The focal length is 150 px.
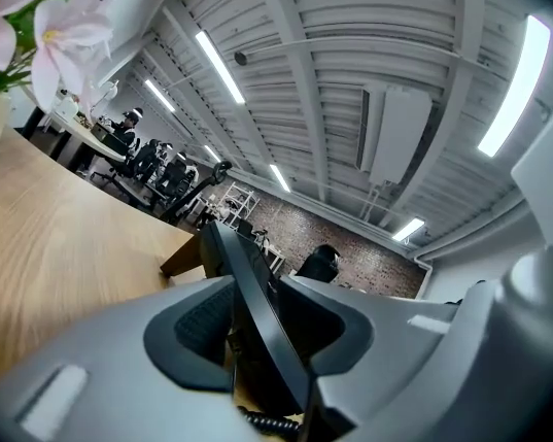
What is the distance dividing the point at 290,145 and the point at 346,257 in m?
3.125

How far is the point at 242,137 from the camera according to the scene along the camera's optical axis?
4.027 metres

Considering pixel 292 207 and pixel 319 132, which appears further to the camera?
pixel 292 207

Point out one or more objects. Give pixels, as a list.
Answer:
- cord (274, 423)

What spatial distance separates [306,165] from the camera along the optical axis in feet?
12.203

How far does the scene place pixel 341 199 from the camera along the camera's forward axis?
13.249 ft

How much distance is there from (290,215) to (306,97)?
352.5 cm

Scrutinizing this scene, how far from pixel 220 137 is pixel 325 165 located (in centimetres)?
321.2

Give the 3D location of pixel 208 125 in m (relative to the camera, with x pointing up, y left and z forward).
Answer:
(2.695, 1.883, 3.606)

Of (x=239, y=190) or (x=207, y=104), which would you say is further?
(x=239, y=190)

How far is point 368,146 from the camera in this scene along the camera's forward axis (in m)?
1.868

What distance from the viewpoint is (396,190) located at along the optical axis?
8.484 feet

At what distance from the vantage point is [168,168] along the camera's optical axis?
8.300 ft

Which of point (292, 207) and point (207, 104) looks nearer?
point (207, 104)

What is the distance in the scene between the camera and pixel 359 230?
394.1 cm

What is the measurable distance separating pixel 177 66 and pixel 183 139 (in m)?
2.554

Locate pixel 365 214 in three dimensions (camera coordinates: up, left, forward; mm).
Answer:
(117, -2204, 3659)

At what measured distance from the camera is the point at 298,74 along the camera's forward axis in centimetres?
140.7
